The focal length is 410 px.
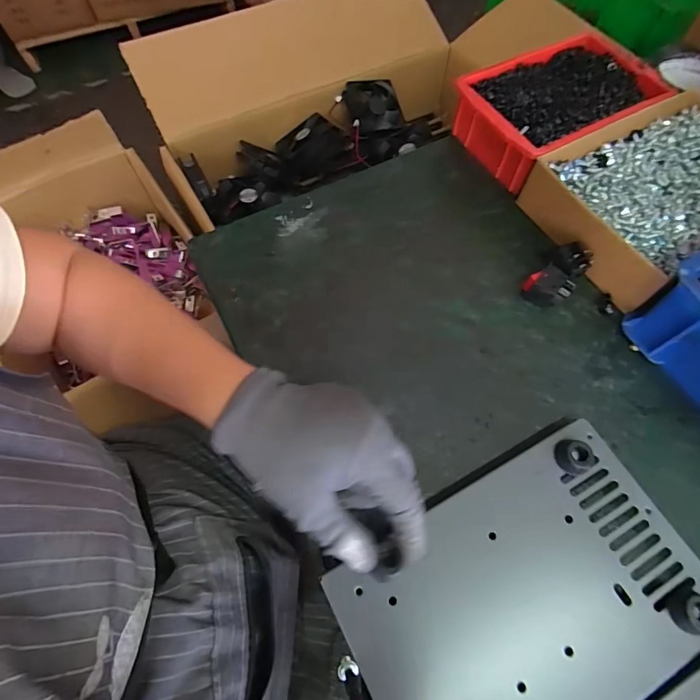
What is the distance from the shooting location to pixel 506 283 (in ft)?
1.284

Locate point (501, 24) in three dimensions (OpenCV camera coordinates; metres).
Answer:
(0.274, -0.589, 0.741)

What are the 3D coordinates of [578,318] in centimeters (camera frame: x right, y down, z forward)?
(20.8, -2.9, 37.3)

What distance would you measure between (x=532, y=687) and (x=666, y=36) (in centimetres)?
93.8

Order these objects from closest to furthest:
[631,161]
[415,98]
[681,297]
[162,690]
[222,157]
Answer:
[162,690] → [681,297] → [631,161] → [222,157] → [415,98]

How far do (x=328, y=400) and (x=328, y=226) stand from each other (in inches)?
8.71

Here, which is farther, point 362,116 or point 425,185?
point 362,116

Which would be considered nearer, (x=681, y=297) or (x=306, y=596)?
(x=681, y=297)

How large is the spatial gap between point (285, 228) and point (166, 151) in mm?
358

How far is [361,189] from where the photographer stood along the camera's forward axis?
1.464 ft

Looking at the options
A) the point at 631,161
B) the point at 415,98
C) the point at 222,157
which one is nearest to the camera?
the point at 631,161

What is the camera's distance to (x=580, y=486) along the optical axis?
296 mm

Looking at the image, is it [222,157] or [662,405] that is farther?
[222,157]

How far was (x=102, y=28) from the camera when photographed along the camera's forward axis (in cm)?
167.4

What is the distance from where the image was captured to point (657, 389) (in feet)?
1.124

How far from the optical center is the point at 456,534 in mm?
284

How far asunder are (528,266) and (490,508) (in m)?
0.236

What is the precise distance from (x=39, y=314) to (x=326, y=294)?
0.718 ft

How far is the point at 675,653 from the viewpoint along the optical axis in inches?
9.92

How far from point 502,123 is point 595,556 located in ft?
1.240

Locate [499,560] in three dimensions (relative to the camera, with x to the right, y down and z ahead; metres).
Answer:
(0.101, 0.143, 0.277)

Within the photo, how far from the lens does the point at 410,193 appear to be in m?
0.439

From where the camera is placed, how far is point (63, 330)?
0.278 meters
